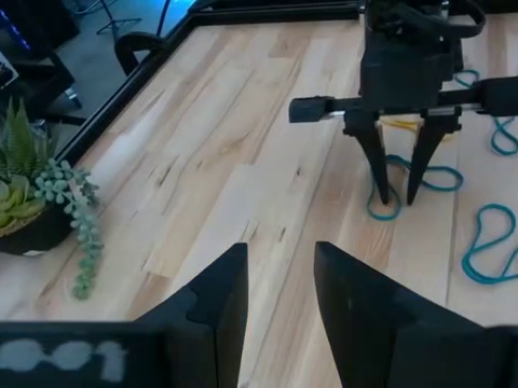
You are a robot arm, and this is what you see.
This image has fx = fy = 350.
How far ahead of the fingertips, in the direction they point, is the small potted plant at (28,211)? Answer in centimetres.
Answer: roughly 20.5 cm
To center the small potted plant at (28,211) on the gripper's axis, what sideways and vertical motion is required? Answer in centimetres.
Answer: left by 22.2 cm, down by 6.9 cm
